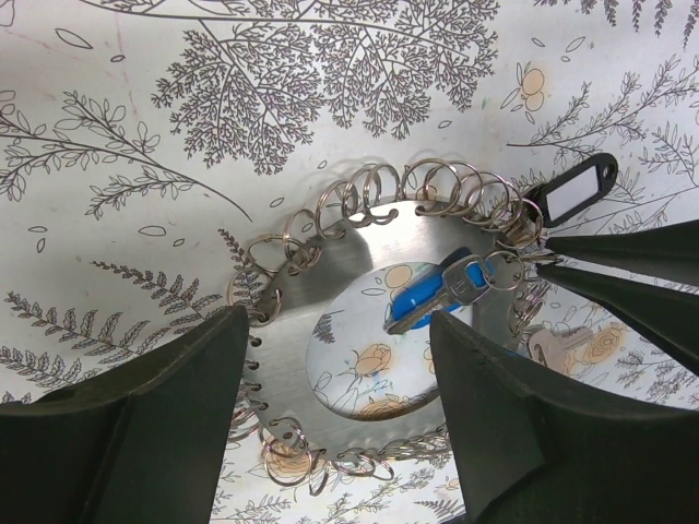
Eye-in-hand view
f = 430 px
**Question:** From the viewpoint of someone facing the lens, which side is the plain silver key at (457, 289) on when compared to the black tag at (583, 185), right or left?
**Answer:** right

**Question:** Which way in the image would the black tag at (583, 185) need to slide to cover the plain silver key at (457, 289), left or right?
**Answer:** left

